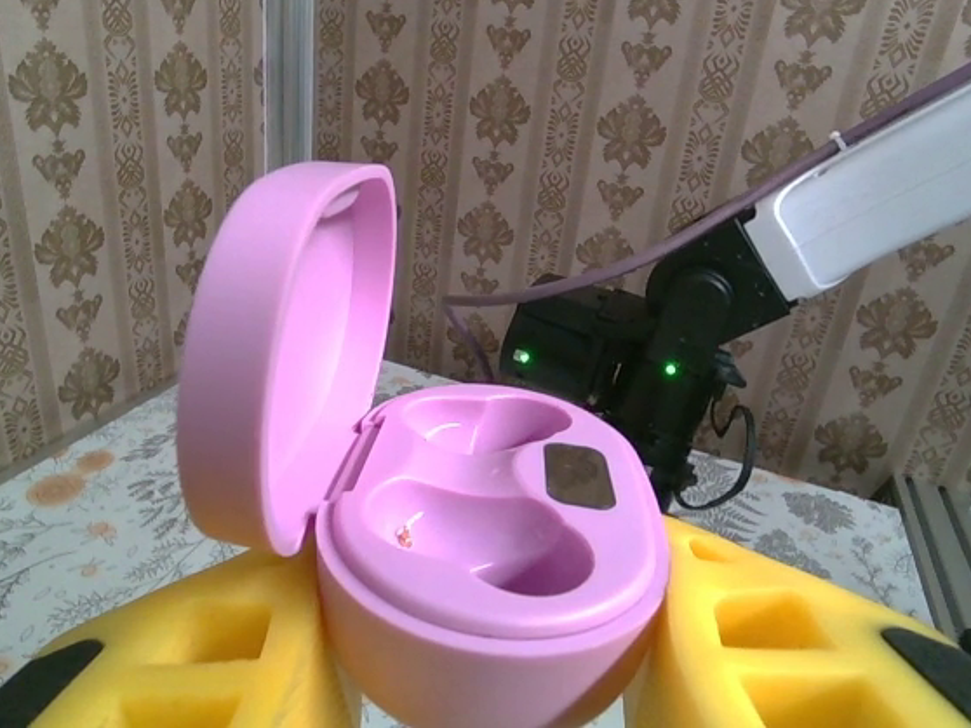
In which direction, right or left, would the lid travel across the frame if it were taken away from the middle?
left
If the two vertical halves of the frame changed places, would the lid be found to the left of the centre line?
no
